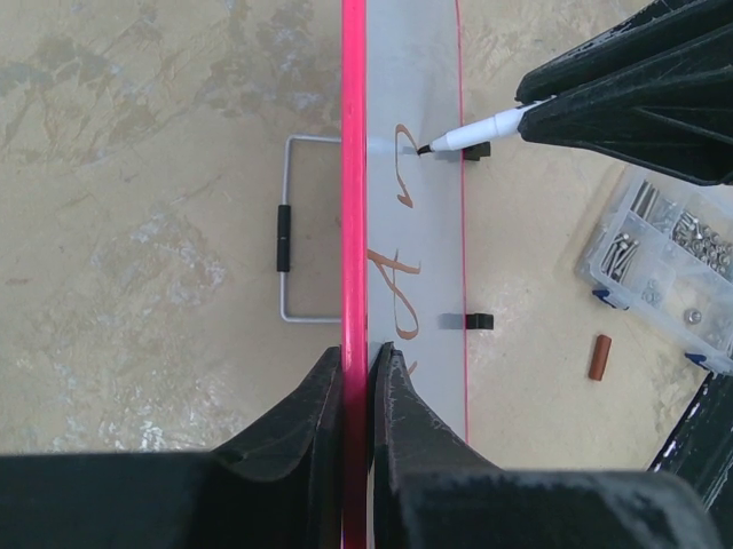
Tell me the distance from the camera to the surface at (395, 140). (in inches)
=> 7 inches.
Tell me the distance from the camera to the surface at (167, 434). (in inches)
=> 15 inches.
Tell me the distance from the camera to the surface at (263, 269). (in inches)
=> 16 inches.
Tell me the distance from the camera to the surface at (515, 65). (in inches)
=> 18 inches.
Tell me the distance from the camera to the surface at (411, 230). (in inches)
=> 8 inches.
Tell me the distance from the camera to the surface at (371, 104). (in inches)
=> 6 inches.
Give the depth of the surface at (101, 103) relative to the camera. (in inches)
=> 15 inches.
